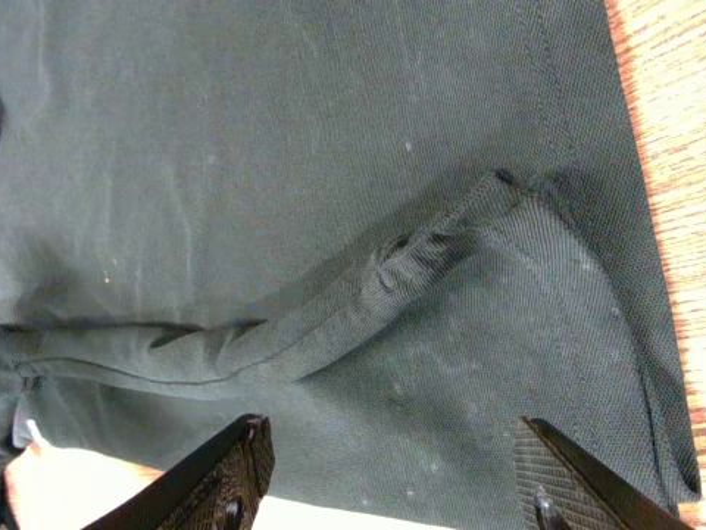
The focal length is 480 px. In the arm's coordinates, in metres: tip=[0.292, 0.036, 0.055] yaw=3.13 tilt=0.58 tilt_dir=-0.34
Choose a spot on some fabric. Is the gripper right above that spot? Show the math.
Fabric: pixel (258, 245)
Going straight down, the gripper lands at: (507, 330)
Offset right in the picture ≈ -0.113 m
Offset up in the picture ≈ 0.015 m
Picture right, in the arm's axes = (cos(yaw), sin(yaw)) = (cos(3.13), sin(3.13)) = (-1.000, 0.012)
Picture up, in the arm's axes = (-sin(yaw), cos(yaw)) = (-0.012, -1.000)
Move = offset right * picture right + offset up * picture up = -0.113 * (-1.000, 0.012) + 0.015 * (-0.012, -1.000) = (0.113, -0.016) m
Target = tip + move = (0.292, 0.036) + (0.113, -0.016) = (0.405, 0.020) m
Length of the move = sqrt(0.113^2 + (-0.016)^2) = 0.114 m
Lined up (within 0.02 m)? 0.114 >= 0.02, so no
